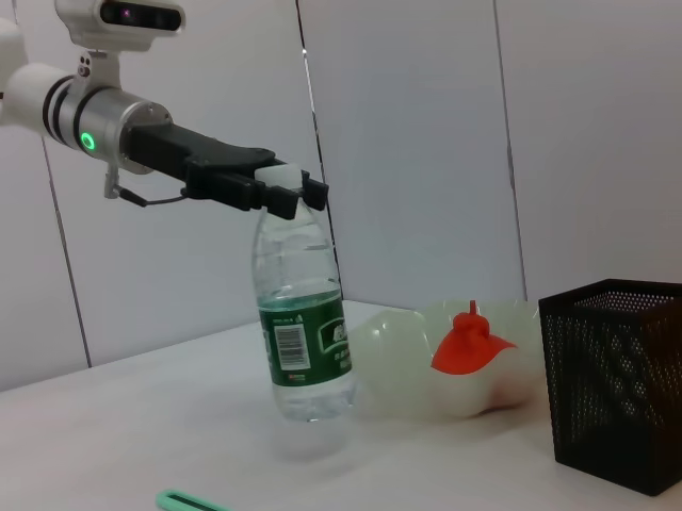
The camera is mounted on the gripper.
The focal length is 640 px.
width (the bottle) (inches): 2.2
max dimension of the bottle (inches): 5.5
